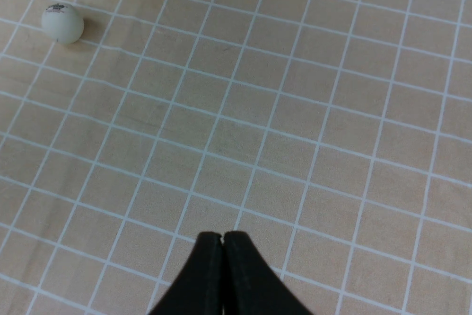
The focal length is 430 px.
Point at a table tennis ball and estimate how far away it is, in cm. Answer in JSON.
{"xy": [60, 19], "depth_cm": 41.8}
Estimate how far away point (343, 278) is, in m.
0.351
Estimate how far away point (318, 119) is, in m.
0.397
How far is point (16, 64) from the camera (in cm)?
44.5
